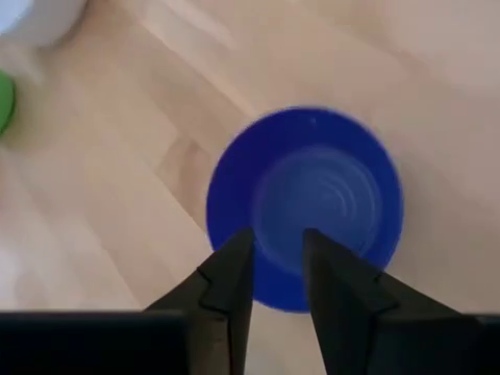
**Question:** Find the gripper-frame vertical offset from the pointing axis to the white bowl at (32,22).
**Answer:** 9.6 cm up

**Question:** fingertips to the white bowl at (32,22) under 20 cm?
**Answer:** No

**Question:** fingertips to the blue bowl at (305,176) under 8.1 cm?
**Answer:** No

